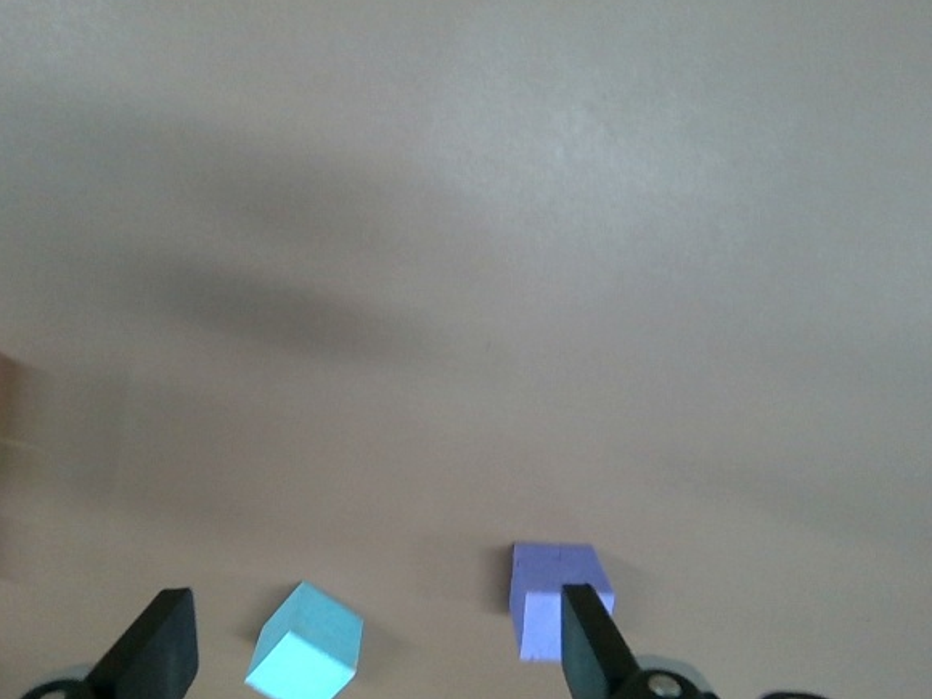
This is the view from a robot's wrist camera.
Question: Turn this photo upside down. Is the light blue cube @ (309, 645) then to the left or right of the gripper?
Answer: Right.

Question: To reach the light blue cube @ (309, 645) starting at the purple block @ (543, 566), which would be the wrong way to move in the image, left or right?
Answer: Right.

